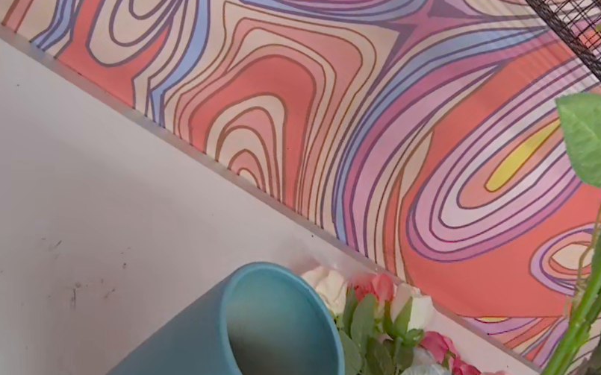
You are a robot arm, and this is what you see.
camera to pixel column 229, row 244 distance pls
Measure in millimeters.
560 mm.
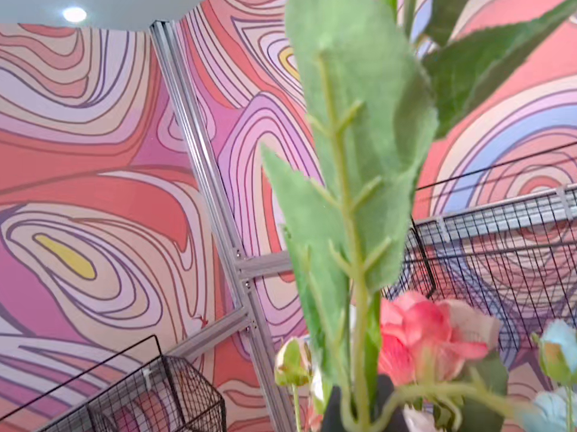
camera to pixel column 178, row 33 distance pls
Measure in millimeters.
847 mm.
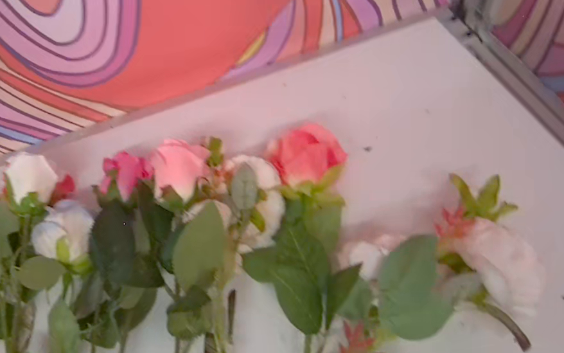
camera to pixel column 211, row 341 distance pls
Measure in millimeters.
322 mm.
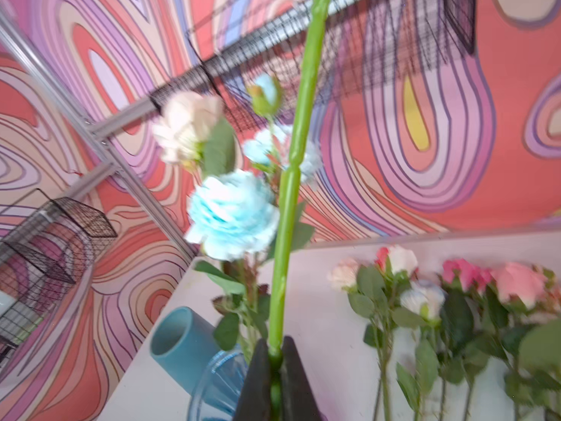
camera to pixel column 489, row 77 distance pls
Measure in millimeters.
387 mm.
